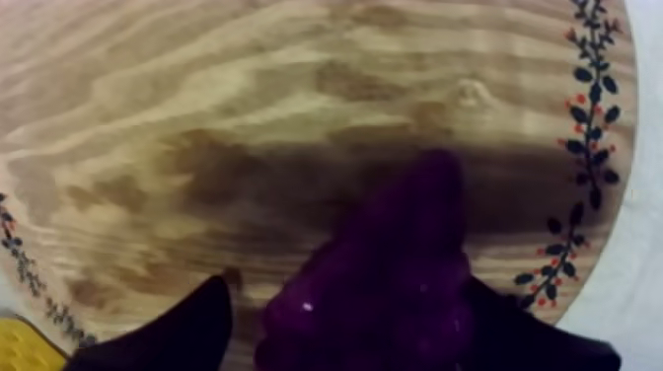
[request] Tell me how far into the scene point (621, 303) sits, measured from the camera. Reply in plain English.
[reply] 114 mm or so.
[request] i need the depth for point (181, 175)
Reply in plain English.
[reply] It's roughly 121 mm from the lens.
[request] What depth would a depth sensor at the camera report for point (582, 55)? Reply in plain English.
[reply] Looks like 90 mm.
